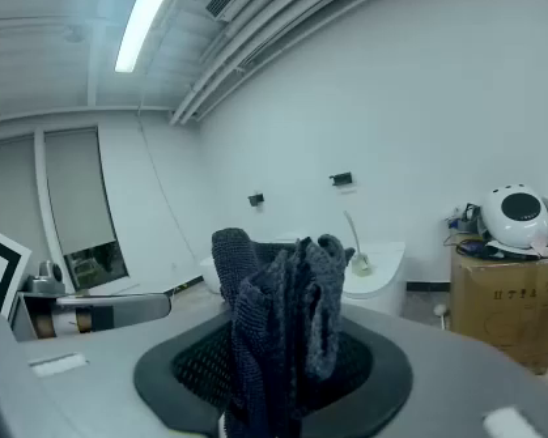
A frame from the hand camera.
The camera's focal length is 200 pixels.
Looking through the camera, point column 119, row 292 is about 208 cm away.
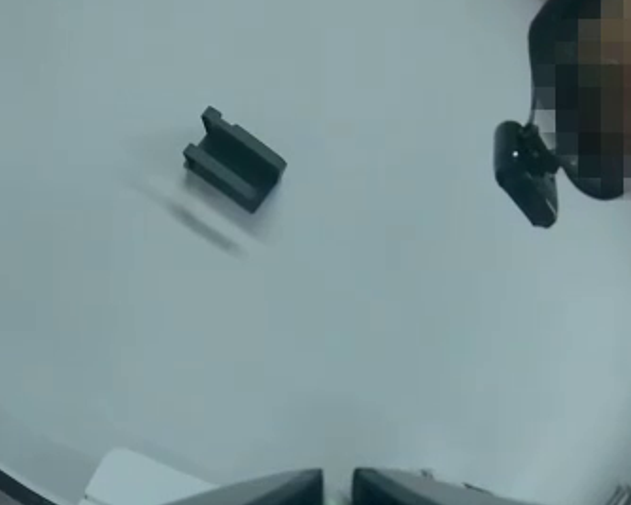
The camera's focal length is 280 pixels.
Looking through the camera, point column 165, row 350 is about 52 cm away.
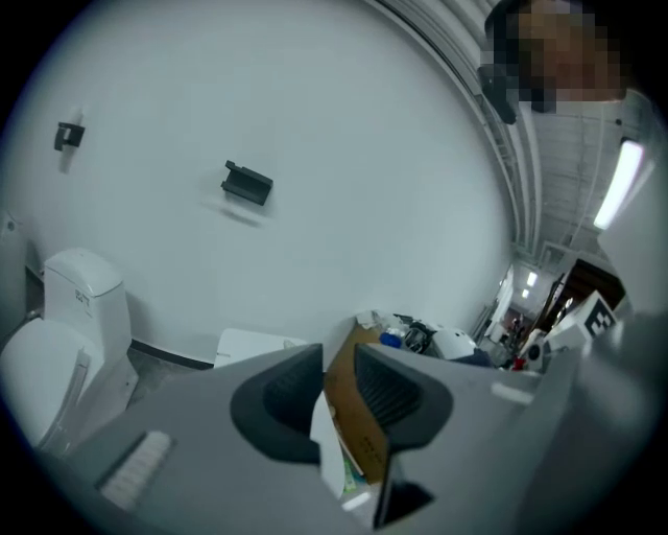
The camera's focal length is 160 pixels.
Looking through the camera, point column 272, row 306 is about 71 cm away.
